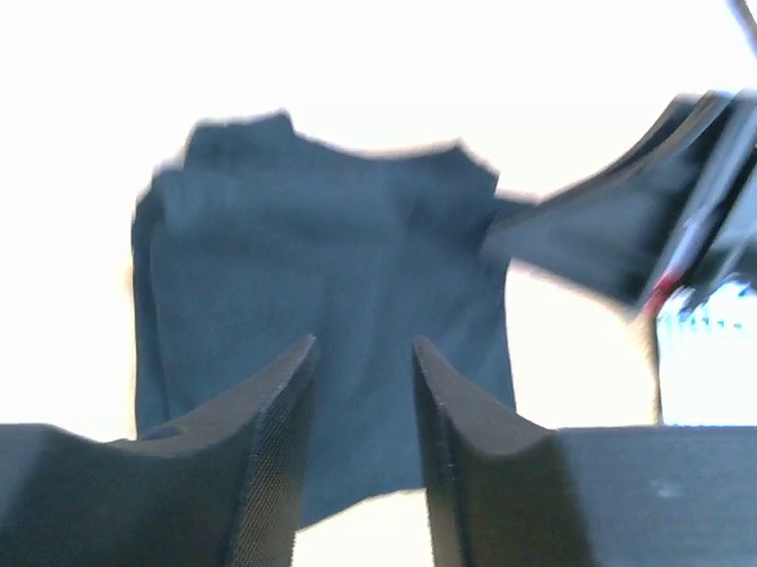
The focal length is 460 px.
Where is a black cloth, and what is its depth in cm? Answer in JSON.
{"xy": [279, 236], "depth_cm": 26.2}
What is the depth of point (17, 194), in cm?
20.4
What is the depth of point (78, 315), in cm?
21.8
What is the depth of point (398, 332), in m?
0.301
